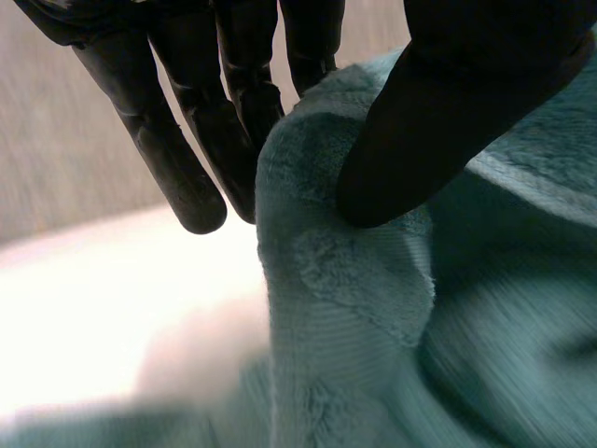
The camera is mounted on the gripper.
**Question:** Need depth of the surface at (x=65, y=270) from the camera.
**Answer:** Approximately 39.2 cm

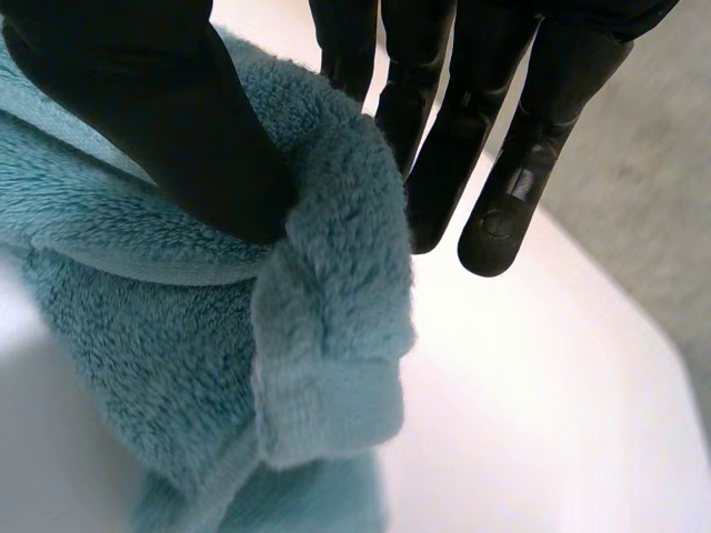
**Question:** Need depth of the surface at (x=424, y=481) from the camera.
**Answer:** Approximately 20.1 cm

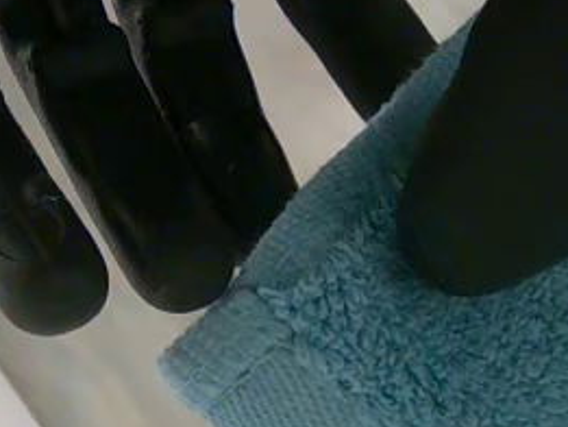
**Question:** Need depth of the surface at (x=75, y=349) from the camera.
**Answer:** Approximately 75.4 cm

